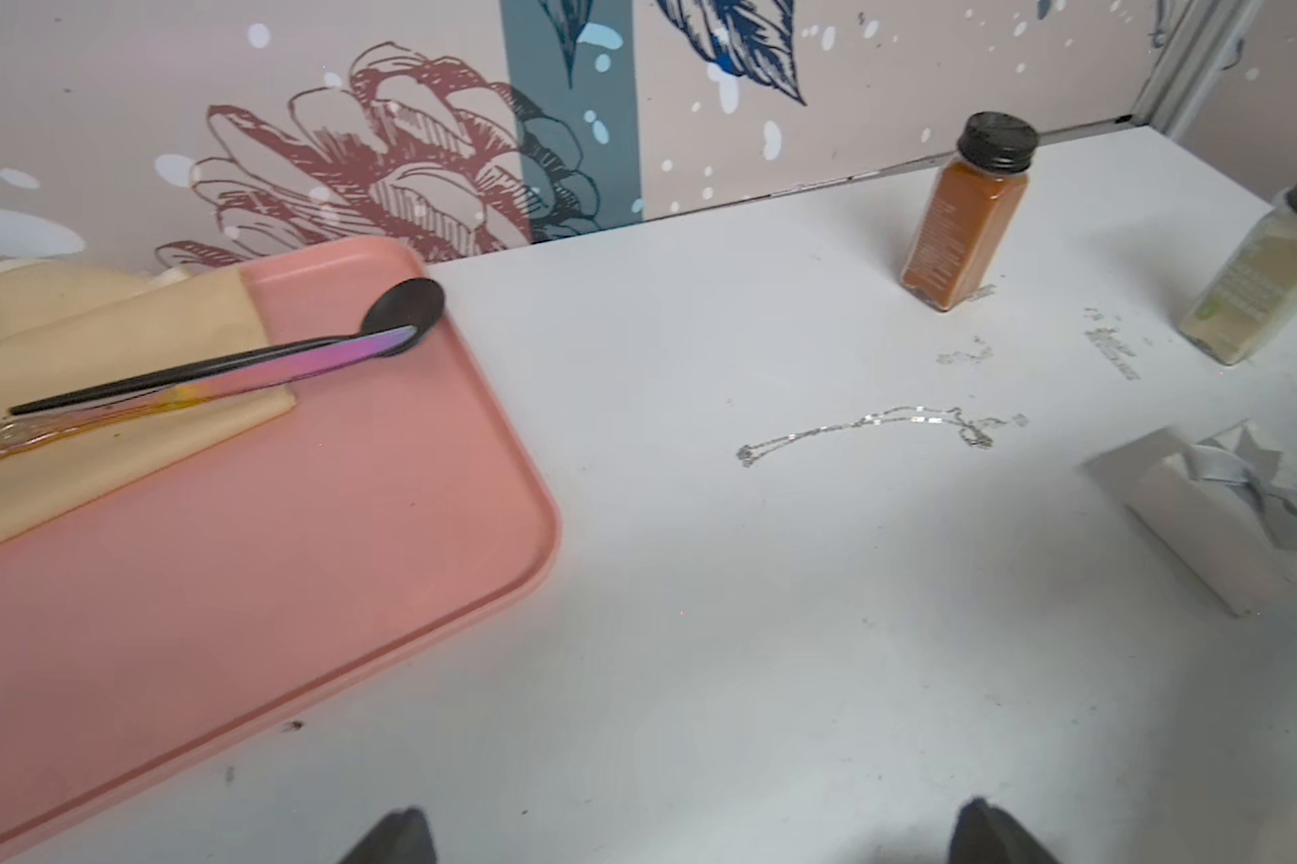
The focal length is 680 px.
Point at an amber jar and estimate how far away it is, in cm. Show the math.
Pixel: (985, 177)
Endpoints: (932, 192), (1006, 227)
Span in the image = sqrt((1006 - 932)^2 + (227 - 192)^2) = 82 px
Actual span ≈ 4.8 cm
Depth = focal length * actual span / span in the image = 680 * 4.8 / 82 = 39.8 cm
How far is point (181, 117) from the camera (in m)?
0.36
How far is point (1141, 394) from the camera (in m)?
0.42
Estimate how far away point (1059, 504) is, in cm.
36.4
